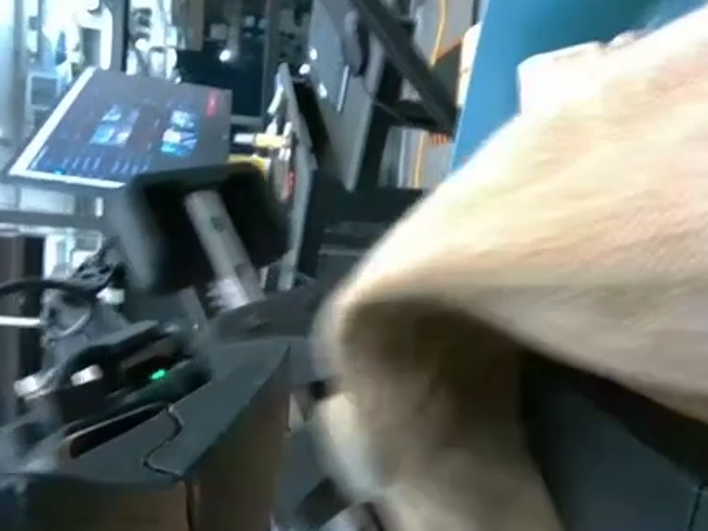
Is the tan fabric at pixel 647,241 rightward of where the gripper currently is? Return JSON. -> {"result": true}
